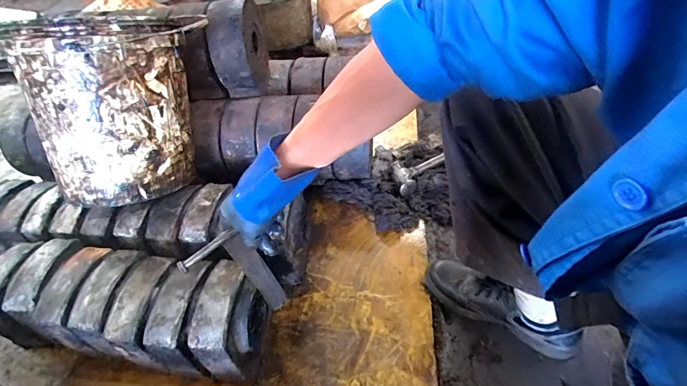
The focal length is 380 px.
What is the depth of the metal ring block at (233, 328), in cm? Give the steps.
Edges: (234, 261), (212, 376)
Actual size ≈ 20.3 cm
Size in pixels = √((234 − 212)² + (376 − 261)²) = 117 px
Depth = focal length × actual size ÷ size in pixels = 380 × 20.3 ÷ 117 = 65.9 cm
